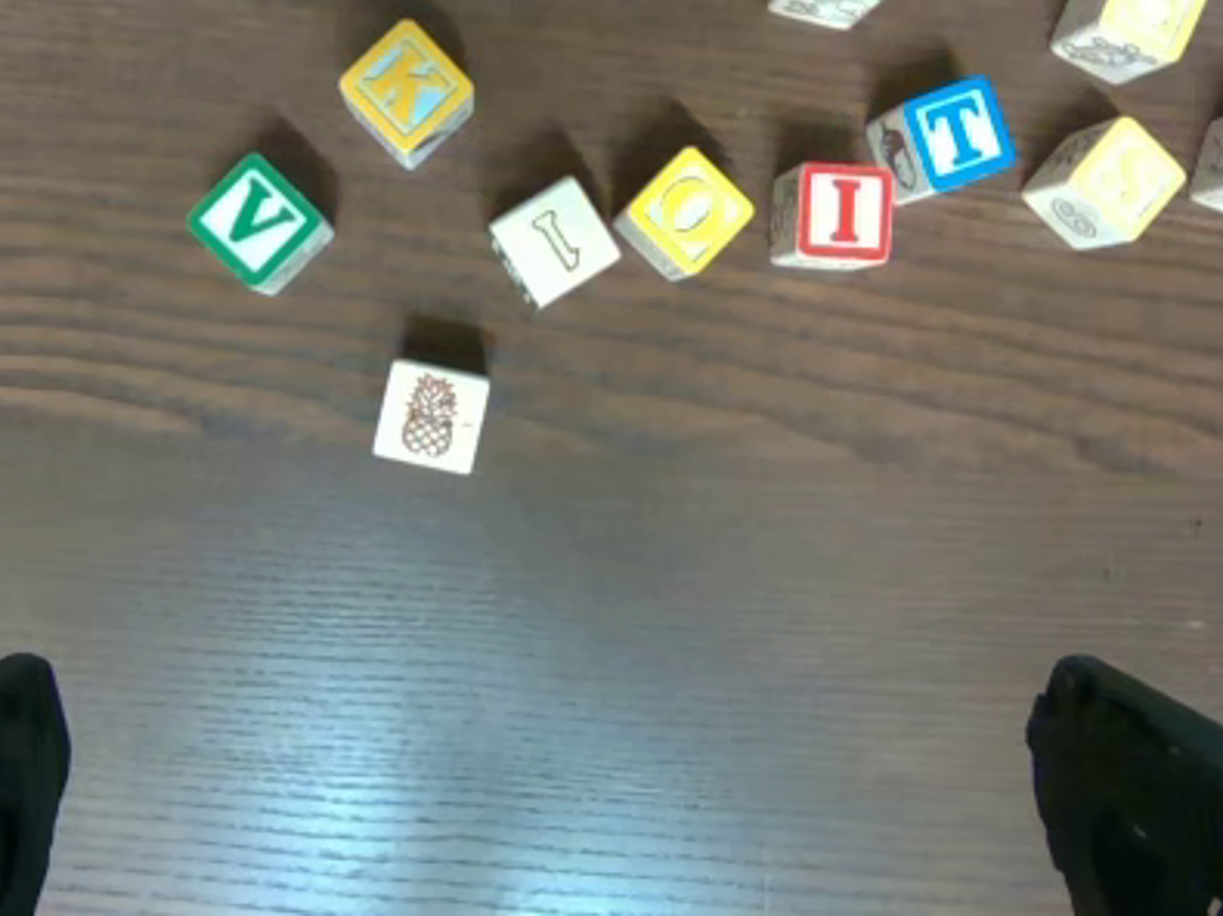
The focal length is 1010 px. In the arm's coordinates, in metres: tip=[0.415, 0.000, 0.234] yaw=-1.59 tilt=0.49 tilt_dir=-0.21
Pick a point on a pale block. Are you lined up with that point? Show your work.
Pale block: pixel (431, 403)
Where the gripper would land: (465, 481)
Gap right in the picture ≈ -0.011 m
Gap up in the picture ≈ 0.026 m
Picture right, in the arm's axes = (cos(yaw), sin(yaw)) = (cos(-1.59), sin(-1.59)) = (-0.019, -1.000)
Picture up, in the arm's axes = (-sin(yaw), cos(yaw)) = (1.000, -0.019)
Move = gap right × picture right + gap up × picture up = -0.011 × (-0.019, -1.000) + 0.026 × (1.000, -0.019) = (0.026, 0.011) m
New position = tip + move = (0.415, 0.000) + (0.026, 0.011) = (0.441, 0.011) m
Length of the move = √(0.026² + 0.011²) = 0.028 m
Lined up (within 0.02 m)? 0.028 ≥ 0.02, so no
